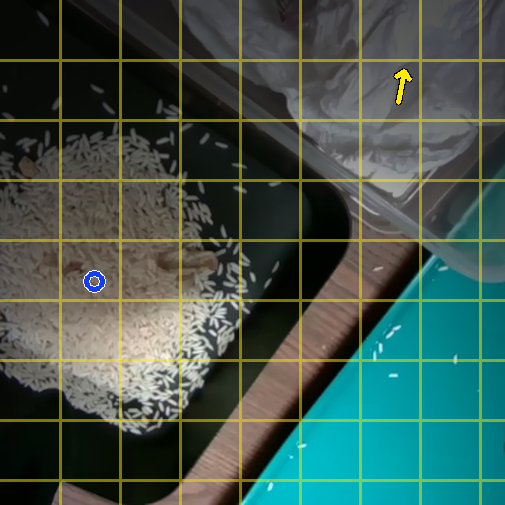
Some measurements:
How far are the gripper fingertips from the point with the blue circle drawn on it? Roughly 0.170 m.
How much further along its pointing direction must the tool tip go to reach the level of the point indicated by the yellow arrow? Estimated 0.134 m.
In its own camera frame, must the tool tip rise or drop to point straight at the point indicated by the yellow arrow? Should be up.
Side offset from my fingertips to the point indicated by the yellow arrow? Something like 0.048 m to the right.
